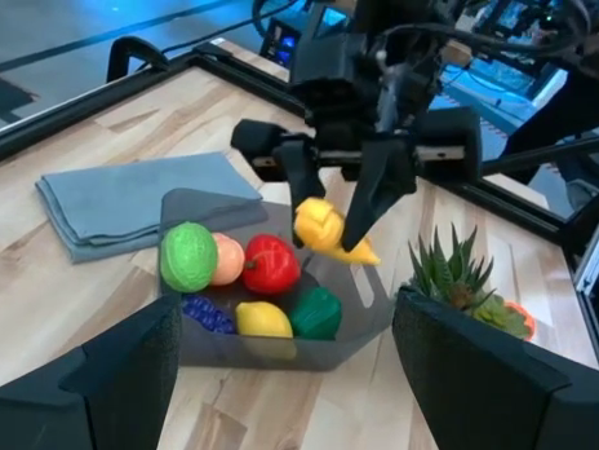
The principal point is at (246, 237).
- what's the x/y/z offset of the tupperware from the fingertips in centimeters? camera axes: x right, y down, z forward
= (0.8, 6.6, 22.1)
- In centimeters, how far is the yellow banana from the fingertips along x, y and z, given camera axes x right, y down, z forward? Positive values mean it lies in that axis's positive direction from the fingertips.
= (4.4, -2.2, 17.3)
